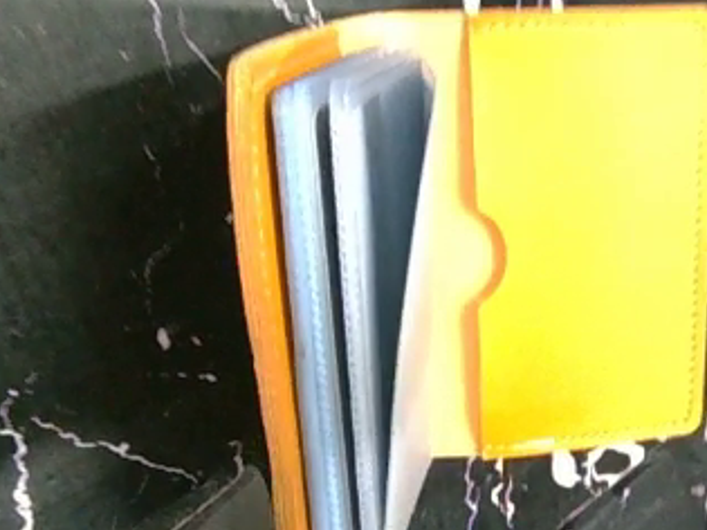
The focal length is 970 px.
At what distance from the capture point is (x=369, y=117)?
0.463ft

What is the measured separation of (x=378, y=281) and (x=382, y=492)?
0.121 ft

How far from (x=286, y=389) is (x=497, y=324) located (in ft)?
0.284

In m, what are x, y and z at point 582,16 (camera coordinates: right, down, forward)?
(0.049, -0.052, 0.206)

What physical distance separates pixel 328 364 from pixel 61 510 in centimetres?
7.4

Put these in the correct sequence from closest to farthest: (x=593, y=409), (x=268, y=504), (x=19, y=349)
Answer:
(x=268, y=504) → (x=19, y=349) → (x=593, y=409)

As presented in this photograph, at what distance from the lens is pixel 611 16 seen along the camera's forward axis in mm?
207

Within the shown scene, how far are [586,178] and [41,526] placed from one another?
0.132m

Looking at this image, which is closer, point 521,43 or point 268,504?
point 268,504

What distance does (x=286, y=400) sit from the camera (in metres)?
0.148

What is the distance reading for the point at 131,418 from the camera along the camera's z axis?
0.194m

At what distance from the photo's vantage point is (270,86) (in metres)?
0.140

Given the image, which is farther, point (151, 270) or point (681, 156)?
point (681, 156)

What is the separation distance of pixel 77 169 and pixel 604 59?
10.8 cm

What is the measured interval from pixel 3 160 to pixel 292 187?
0.060 m

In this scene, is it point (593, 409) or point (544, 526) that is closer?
point (593, 409)

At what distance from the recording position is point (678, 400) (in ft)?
0.746

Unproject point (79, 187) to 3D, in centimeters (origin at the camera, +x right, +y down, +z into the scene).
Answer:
(-4.6, -1.3, 18.0)

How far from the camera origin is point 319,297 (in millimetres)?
143

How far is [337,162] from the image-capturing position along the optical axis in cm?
13.8

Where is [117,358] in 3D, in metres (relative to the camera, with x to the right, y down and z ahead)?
(-0.043, 0.018, 0.190)

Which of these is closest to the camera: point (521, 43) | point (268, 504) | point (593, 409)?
point (268, 504)

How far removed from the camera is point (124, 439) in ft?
0.638
